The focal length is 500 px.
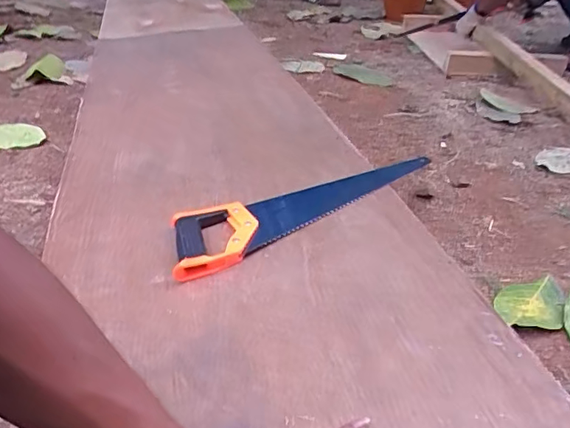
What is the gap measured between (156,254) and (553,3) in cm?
191.1

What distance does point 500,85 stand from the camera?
1.455 meters

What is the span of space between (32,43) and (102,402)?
1.876 meters

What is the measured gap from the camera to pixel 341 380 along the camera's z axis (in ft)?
1.544

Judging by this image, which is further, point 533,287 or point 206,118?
point 206,118

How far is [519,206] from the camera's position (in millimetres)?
904

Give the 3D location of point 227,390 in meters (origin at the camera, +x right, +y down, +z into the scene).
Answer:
(-0.054, 0.165, 0.467)

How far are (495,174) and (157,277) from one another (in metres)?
0.715

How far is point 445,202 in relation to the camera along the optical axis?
2.976 feet

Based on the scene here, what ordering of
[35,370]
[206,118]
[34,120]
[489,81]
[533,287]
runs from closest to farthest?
[35,370] < [533,287] < [206,118] < [34,120] < [489,81]

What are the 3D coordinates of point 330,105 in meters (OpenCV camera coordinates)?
(0.127, -0.299, 1.382)

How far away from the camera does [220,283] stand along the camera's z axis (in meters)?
0.590

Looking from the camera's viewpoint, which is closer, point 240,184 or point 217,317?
point 217,317

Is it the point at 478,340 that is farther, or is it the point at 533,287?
the point at 533,287

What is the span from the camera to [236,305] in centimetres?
56.0

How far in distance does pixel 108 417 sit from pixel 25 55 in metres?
1.705

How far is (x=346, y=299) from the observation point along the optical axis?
21.67 inches

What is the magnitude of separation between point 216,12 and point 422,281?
1602mm

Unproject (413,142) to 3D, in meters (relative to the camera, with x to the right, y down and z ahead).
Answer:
(0.283, -0.158, 1.099)

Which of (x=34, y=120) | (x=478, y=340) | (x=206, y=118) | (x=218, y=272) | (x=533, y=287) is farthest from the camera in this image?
(x=34, y=120)

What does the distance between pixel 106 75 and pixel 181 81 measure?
0.290 meters

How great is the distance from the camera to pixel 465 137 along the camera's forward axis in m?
1.159

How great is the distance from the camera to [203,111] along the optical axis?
1.003m
